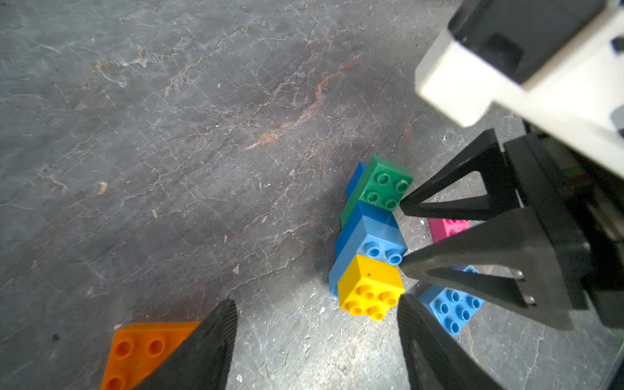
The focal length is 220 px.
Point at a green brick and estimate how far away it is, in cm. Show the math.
Location: (384, 182)
Edge pixels: (355, 187), (394, 208)
Size in the image = √((394 − 355)² + (208 − 187)²) = 44 px
Actual size ≈ 3.5 cm
Distance = focal length × actual size / size in the image = 220 × 3.5 / 44 = 17.5 cm
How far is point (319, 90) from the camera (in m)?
0.238
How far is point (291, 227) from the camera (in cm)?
19.0
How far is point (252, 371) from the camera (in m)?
0.154
